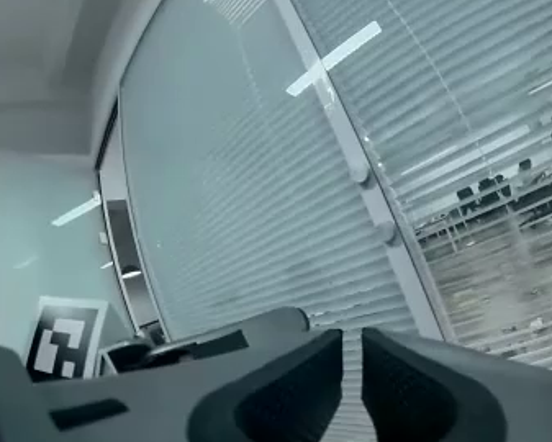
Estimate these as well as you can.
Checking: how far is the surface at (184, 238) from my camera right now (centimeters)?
91.7 cm

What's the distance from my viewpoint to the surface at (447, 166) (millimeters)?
317 mm

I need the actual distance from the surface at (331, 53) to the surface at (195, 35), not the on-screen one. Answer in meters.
0.657 m

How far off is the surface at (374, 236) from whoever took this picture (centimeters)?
42.0 cm

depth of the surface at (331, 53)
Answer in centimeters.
43.9 cm

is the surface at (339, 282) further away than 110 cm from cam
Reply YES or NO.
NO

